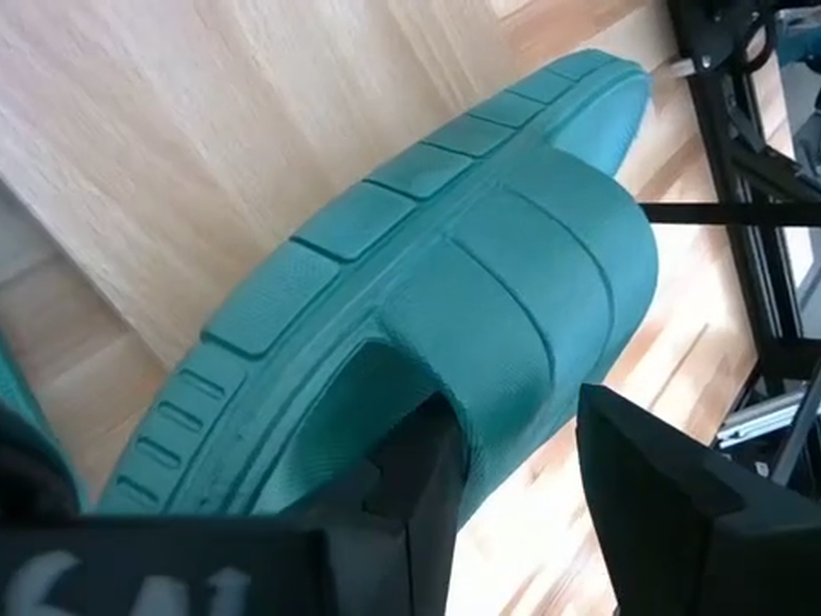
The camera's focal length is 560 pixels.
1. Should the end effector go left or right so it's aligned with the teal slide @ (438, 291)?
left
2. wrist camera: gripper needs up or down to point at the teal slide @ (438, 291)?
up
3. Along the approach direction, how far must the gripper still advance to reach the teal slide @ (438, 291)? (Unit: inches) Leave out the unit.
0.3
